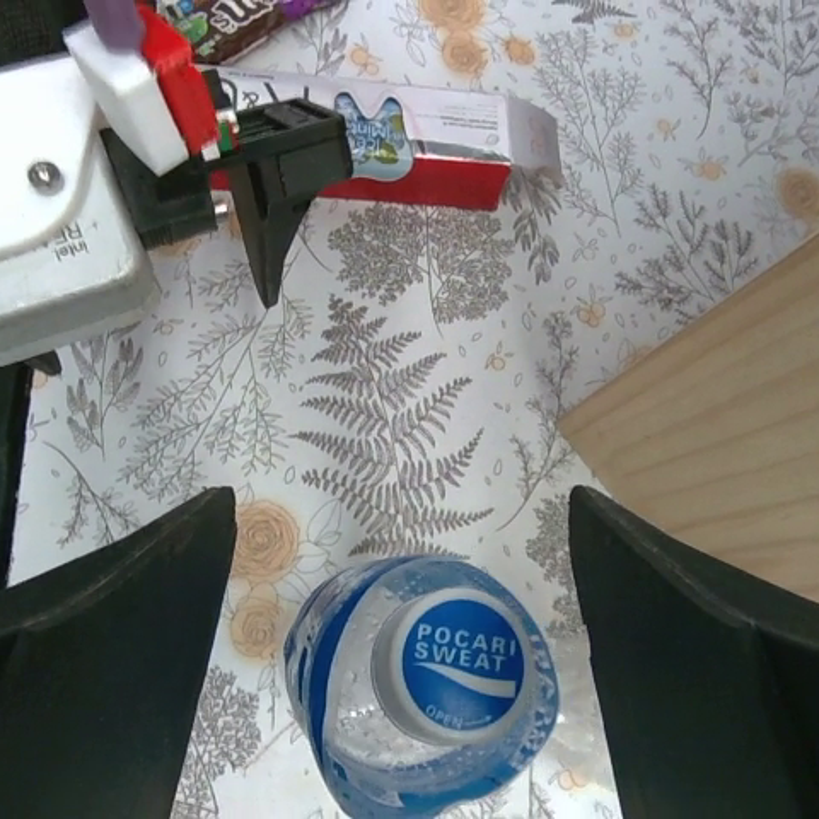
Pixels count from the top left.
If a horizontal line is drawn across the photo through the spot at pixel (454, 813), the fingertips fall above it.
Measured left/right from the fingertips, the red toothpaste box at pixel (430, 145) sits 1.3 cm to the right.
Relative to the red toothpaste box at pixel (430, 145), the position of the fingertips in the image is lower.
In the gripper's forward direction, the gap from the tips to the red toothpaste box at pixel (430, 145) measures 26.0 cm.
